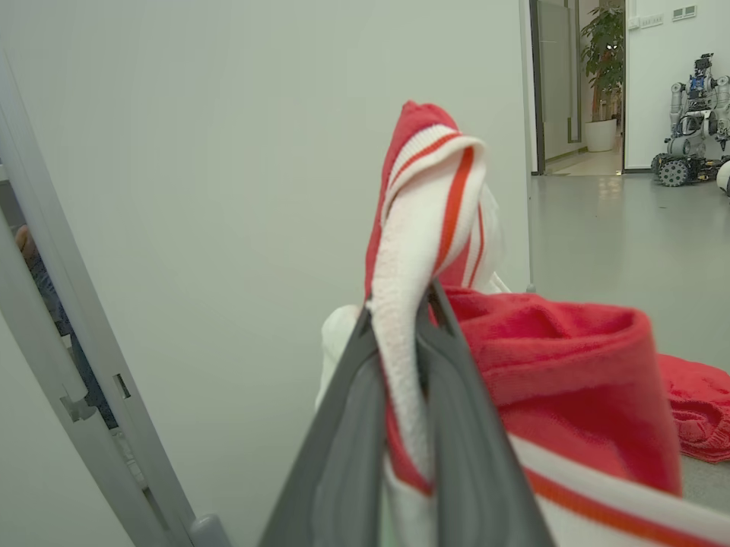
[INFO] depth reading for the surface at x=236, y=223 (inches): 20.3
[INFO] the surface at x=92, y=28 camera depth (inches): 15.3
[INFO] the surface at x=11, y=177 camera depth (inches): 14.9
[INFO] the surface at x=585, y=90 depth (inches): 165.5
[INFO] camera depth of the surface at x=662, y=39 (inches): 118.4
